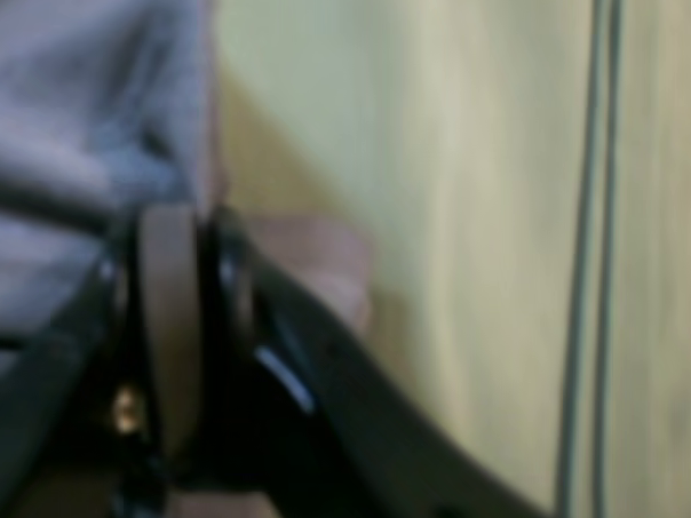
Question: Could you check which is nearer to the camera, the spot at column 523, row 166 or the spot at column 10, row 87?
Answer: spot at column 10, row 87

Question: Which one is deeper in the image, the spot at column 229, row 158 or the spot at column 419, row 479?
Answer: spot at column 229, row 158

Question: How far away does the spot at column 513, row 112 sit from the point where this was shot? (Unit: millimetres) A rough figure will do.
Answer: 177

Question: How much distance lies between the spot at column 355, row 29 and the spot at column 443, row 21, point to point? (Unit: millimetres) A rough figure will do.
Answer: 24

Question: the depth at the spot at column 443, row 21? (Unit: millimetres) A rough figure will do.
Answer: 184

Question: From where this photo was taken, how far away is the spot at column 355, row 29? (Unit: millimetres) A rough figure will do.
Answer: 180

